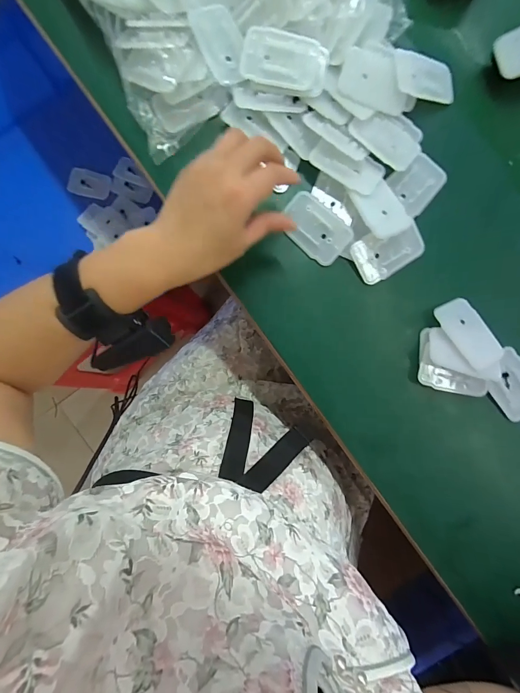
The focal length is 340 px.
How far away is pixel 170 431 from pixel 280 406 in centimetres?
15.1

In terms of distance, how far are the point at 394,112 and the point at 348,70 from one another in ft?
0.190

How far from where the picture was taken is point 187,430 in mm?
377

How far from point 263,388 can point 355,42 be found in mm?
375

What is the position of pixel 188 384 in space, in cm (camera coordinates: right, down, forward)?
(-9.7, 5.2, 45.1)

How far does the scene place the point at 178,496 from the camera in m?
0.212

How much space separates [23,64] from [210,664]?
28.43 inches

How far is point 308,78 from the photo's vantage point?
1.014 ft

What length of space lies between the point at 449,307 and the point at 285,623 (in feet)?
0.969

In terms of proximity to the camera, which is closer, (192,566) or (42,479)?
(192,566)

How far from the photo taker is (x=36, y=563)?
132 mm

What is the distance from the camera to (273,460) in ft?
1.083

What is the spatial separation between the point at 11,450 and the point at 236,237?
0.671 ft

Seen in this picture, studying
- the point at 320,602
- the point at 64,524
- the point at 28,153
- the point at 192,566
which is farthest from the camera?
the point at 28,153

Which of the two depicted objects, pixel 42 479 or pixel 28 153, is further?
pixel 28 153

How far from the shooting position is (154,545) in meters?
0.167

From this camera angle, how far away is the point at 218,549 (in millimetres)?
195

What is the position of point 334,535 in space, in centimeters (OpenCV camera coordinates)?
(7.6, 19.4, 34.5)

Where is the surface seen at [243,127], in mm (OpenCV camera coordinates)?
(-15, -210, 322)

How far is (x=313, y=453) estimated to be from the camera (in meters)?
0.397

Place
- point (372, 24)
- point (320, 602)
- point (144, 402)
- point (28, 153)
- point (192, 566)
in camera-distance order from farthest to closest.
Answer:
point (28, 153) > point (144, 402) > point (372, 24) > point (320, 602) > point (192, 566)

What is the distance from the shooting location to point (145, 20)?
0.303 m

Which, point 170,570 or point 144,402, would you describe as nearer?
point 170,570
